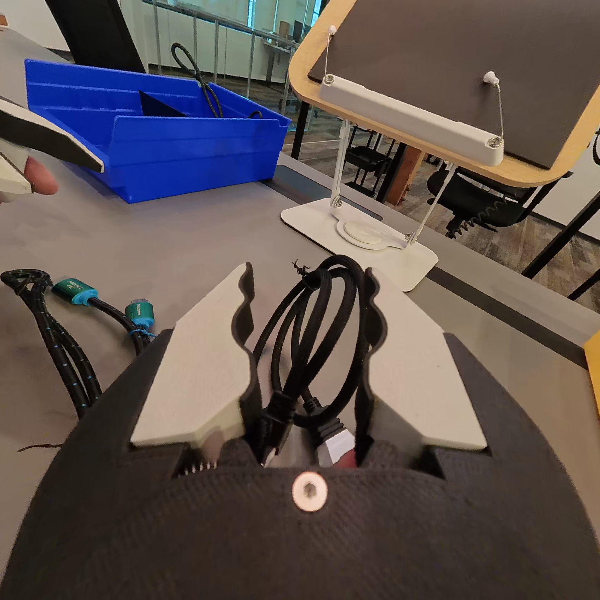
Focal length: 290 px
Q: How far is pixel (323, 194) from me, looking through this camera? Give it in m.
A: 0.540 metres
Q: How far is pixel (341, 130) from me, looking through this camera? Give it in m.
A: 0.361 metres
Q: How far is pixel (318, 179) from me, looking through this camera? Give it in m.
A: 0.603 metres
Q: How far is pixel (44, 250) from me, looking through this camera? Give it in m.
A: 0.279 metres
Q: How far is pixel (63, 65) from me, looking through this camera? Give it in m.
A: 0.391 metres
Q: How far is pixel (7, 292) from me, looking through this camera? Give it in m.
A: 0.237 metres
